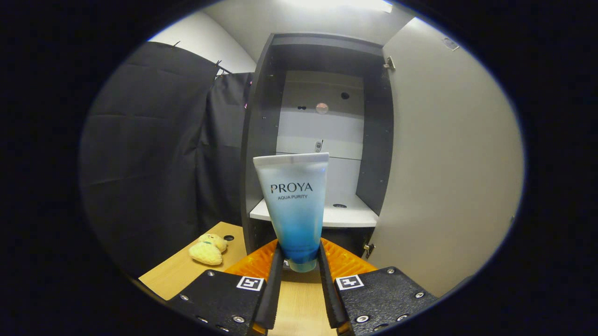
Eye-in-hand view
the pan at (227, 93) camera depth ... not found
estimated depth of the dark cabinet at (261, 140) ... 402 mm
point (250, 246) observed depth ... 350 mm
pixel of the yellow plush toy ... (208, 249)
